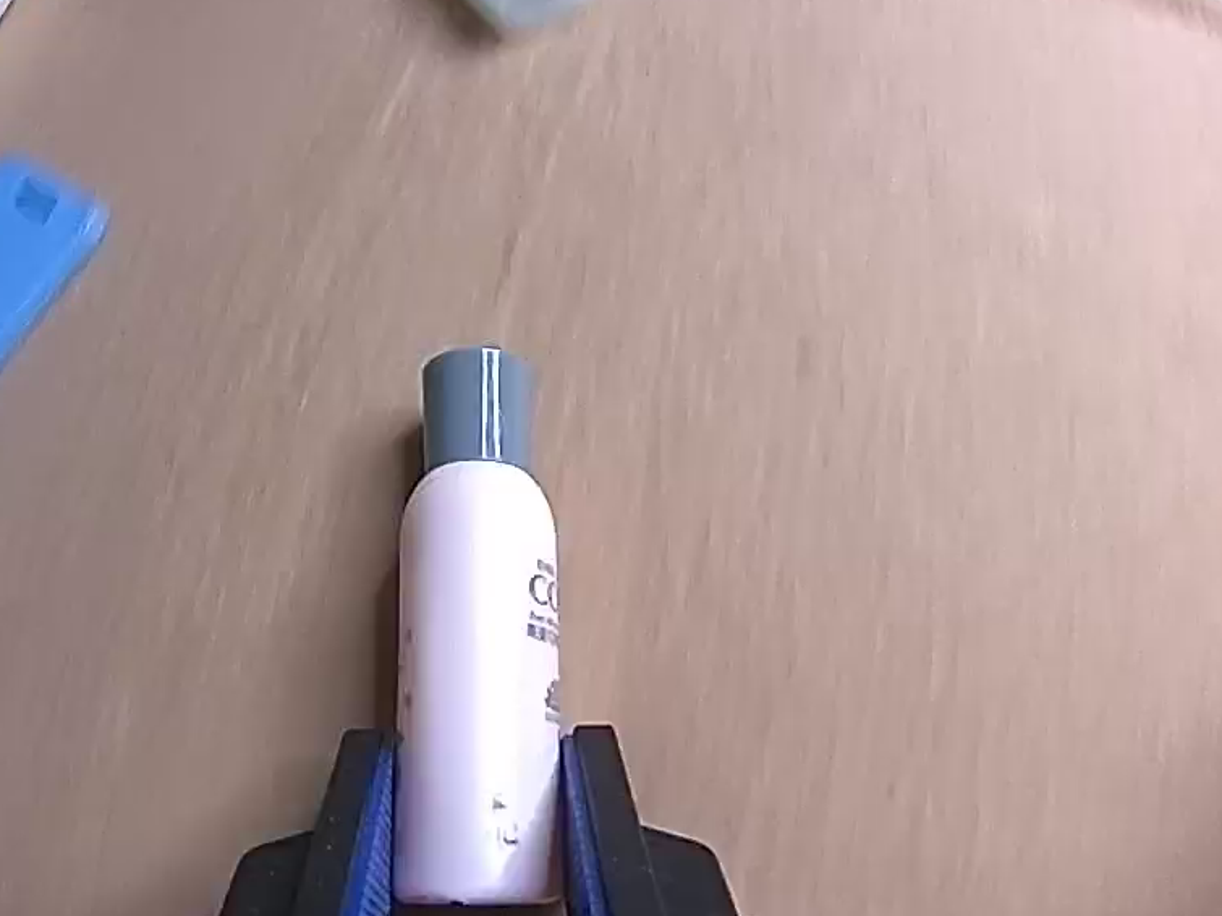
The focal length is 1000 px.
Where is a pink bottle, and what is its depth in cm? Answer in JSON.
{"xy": [479, 677], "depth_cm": 11.6}
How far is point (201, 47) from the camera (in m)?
0.179
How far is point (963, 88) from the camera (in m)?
0.146
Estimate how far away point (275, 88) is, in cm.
17.0
